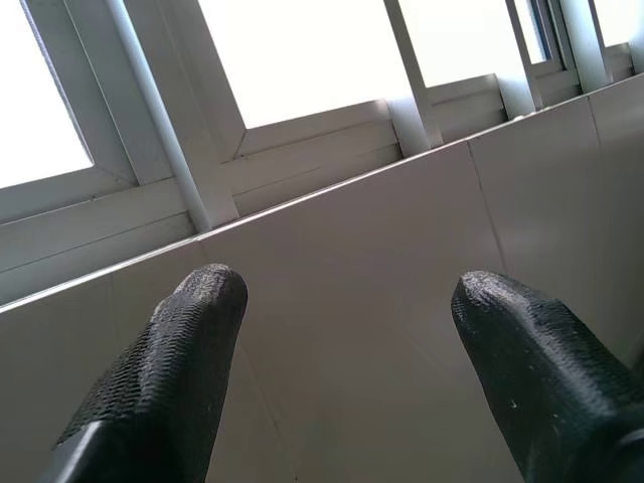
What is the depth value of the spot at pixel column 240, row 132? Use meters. 0.271 meters
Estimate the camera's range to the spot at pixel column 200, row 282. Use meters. 0.088 meters
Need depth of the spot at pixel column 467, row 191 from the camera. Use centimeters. 27.8 centimeters
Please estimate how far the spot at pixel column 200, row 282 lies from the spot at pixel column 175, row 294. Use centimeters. 0.6 centimeters
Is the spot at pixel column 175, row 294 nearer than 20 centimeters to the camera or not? yes
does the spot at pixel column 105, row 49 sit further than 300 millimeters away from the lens no
